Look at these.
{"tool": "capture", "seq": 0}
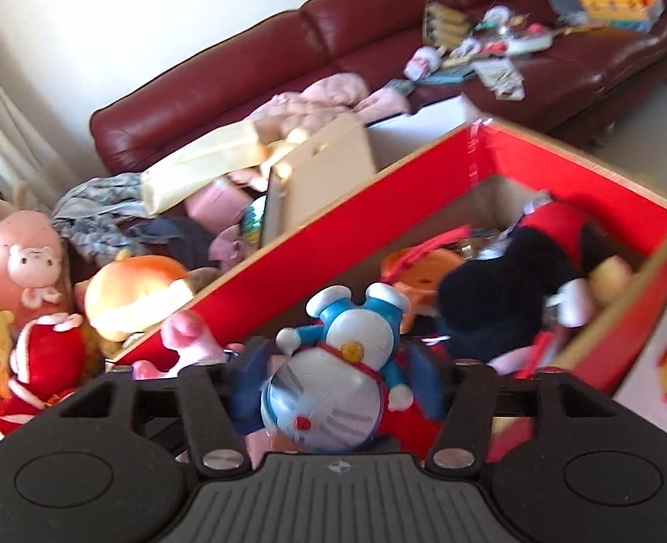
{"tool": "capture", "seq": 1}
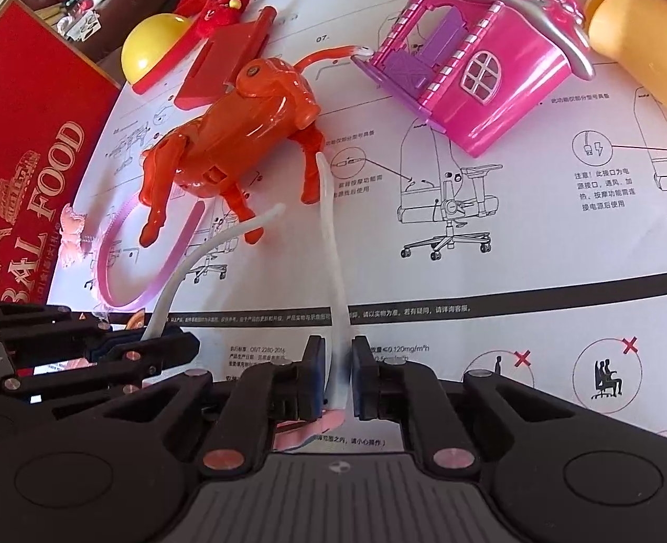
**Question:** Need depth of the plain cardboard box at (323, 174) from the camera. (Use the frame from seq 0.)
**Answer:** 77.1 cm

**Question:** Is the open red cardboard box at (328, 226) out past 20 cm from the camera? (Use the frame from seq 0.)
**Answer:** yes

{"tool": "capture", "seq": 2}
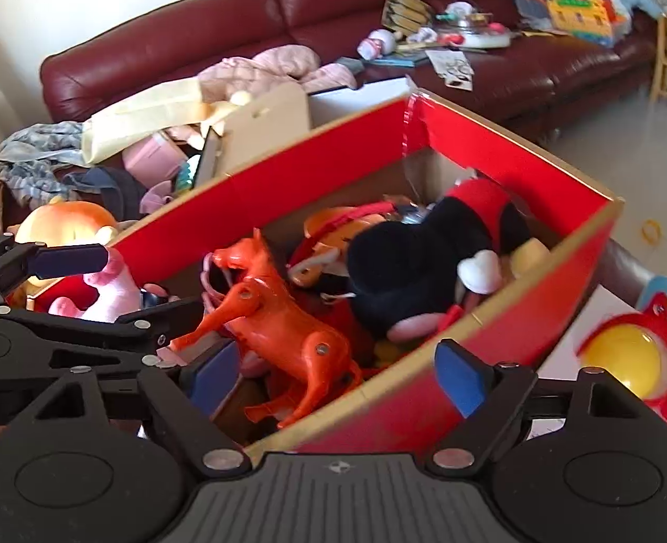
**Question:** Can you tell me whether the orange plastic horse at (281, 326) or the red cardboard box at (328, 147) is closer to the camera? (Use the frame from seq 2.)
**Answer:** the orange plastic horse

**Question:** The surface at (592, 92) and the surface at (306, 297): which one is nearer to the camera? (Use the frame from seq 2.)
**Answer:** the surface at (306, 297)

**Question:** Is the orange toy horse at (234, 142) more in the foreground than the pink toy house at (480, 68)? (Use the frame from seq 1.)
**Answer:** no

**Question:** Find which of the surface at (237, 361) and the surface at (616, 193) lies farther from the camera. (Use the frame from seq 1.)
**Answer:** the surface at (237, 361)

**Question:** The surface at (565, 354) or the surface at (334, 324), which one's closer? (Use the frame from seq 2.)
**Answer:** the surface at (334, 324)

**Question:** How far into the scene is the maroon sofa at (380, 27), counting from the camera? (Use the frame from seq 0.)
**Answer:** 136.0 cm

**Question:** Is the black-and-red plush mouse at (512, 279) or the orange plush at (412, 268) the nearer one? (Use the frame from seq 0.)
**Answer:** the black-and-red plush mouse

